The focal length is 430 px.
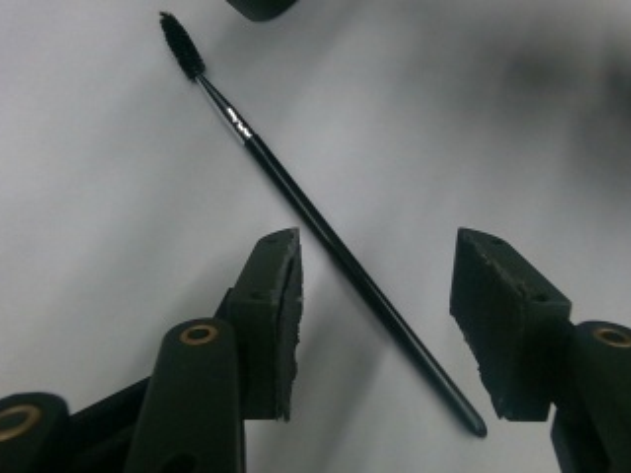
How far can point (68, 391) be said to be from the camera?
0.382 feet

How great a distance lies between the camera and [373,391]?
0.411ft

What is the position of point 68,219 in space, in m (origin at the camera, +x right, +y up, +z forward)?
(-0.073, 0.005, 0.130)

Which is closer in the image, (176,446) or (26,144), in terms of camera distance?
(176,446)

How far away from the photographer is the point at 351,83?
15.8 centimetres

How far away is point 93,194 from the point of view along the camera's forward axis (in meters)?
0.134

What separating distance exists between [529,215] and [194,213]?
0.116 metres

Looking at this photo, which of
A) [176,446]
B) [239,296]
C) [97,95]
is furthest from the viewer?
[97,95]

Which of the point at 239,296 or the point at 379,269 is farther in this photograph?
the point at 379,269

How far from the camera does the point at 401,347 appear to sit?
5.12 inches

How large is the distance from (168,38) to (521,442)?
0.175 meters

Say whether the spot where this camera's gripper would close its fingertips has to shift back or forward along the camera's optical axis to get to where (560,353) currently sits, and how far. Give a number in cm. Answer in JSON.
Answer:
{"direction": "back", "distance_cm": 4.4}

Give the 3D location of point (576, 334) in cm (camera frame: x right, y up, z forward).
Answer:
(4.2, -1.6, 6.5)

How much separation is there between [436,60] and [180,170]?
0.107 meters

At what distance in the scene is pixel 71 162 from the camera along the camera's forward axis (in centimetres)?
13.6

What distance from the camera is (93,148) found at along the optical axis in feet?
0.453

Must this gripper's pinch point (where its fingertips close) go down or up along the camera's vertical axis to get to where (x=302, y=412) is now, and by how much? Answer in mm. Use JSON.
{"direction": "down", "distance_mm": 42}

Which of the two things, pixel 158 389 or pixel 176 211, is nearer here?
pixel 158 389

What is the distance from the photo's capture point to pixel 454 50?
169 millimetres

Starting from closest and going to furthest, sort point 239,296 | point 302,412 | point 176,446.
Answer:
point 176,446
point 239,296
point 302,412

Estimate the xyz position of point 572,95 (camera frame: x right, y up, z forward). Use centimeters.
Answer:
(10.7, 5.9, 17.1)

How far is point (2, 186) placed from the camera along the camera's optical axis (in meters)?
0.131

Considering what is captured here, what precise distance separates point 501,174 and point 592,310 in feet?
0.187

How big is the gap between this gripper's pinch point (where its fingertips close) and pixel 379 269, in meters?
0.025

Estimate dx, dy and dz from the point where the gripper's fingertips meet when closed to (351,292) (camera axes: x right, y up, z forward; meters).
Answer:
(-0.005, -0.010, 0.021)

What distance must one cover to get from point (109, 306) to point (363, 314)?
0.241 ft

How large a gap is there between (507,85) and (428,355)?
11.3 centimetres
